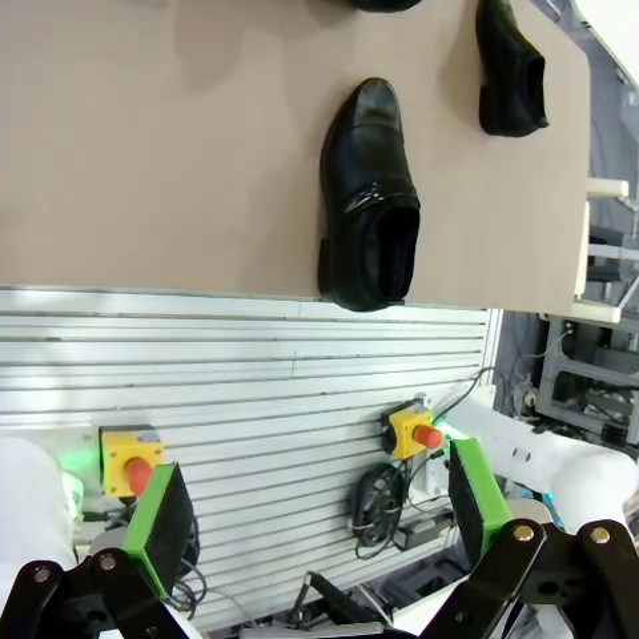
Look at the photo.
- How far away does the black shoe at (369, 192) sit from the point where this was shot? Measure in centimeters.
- 48.0 centimeters.
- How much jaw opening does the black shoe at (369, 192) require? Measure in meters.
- 0.098 meters.
